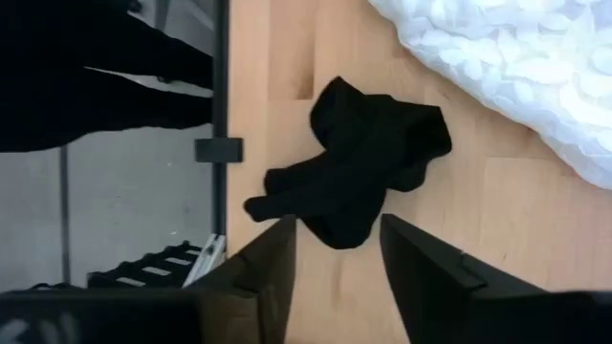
the black cloth seen at (383, 135) offset from the fingertips along pointing direction:
118 millimetres
the white fabric seen at (521, 51) position wrt fingertips:
right 119 millimetres, then up 61 millimetres, then forward 104 millimetres
left-right and up-down from the gripper axis to the black cloth seen at (383, 135):
right 44 millimetres, then up 5 millimetres
